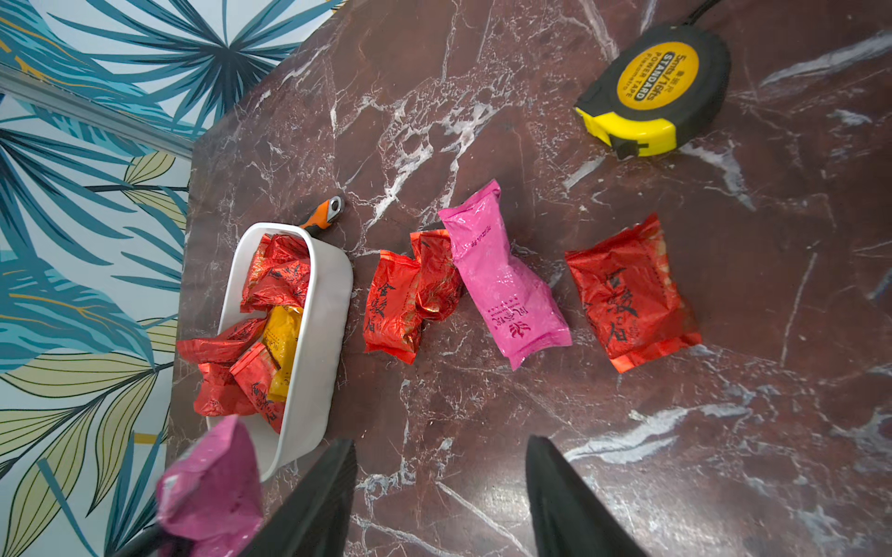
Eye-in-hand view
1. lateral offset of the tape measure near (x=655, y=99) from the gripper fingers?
Right by 13.0 cm.
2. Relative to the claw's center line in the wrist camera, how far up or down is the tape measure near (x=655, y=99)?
Up by 9.2 cm.
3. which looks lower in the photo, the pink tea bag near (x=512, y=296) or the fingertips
The fingertips.
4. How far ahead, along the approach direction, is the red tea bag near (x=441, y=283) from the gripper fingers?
16.6 cm.
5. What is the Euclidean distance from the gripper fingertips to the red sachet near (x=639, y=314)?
15.1 cm.
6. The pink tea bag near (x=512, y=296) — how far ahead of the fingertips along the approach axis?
12.7 cm.
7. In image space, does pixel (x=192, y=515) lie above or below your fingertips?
Below.
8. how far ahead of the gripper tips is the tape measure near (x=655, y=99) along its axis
15.3 cm.
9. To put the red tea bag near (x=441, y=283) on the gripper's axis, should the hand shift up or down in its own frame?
Down.
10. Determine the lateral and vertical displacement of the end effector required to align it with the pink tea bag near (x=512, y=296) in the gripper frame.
Right by 5.0 cm, then down by 2.3 cm.
